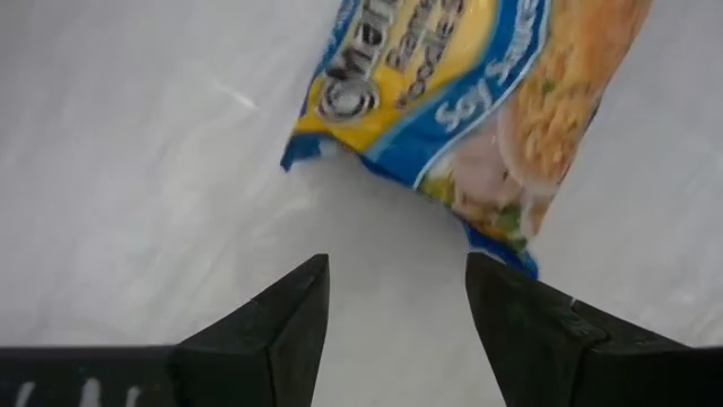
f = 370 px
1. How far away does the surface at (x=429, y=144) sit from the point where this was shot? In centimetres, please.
Approximately 12.9 cm
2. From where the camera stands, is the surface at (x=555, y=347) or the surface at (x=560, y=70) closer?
The surface at (x=555, y=347)
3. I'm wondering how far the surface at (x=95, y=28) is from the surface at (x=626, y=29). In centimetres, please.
Approximately 20.3 cm
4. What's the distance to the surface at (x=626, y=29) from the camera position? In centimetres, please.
Approximately 13.2 cm
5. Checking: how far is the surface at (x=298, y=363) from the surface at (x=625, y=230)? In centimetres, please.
Approximately 16.7 cm
